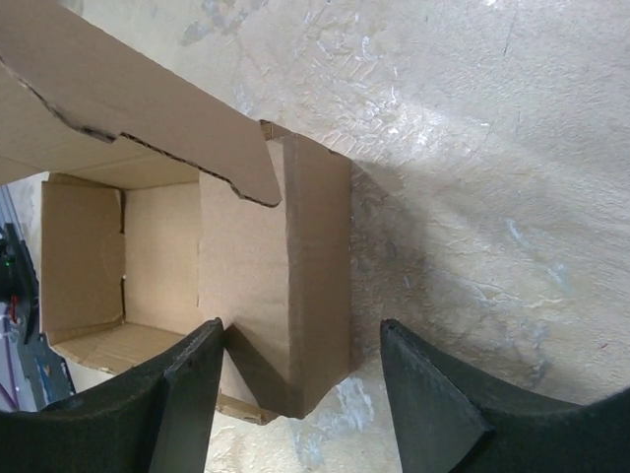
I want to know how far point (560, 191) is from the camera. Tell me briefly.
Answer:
Its depth is about 125 mm.
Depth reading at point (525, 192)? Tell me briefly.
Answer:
Point (525, 192) sits about 131 mm away.
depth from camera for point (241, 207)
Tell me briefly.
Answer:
Point (241, 207) sits about 143 mm away.
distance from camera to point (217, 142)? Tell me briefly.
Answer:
116 mm, roughly.
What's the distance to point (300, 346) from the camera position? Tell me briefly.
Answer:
Its depth is about 136 mm.
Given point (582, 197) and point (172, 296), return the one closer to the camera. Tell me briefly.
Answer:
Point (582, 197) is in front.
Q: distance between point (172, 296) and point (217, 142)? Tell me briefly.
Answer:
Straight line: 163 mm.
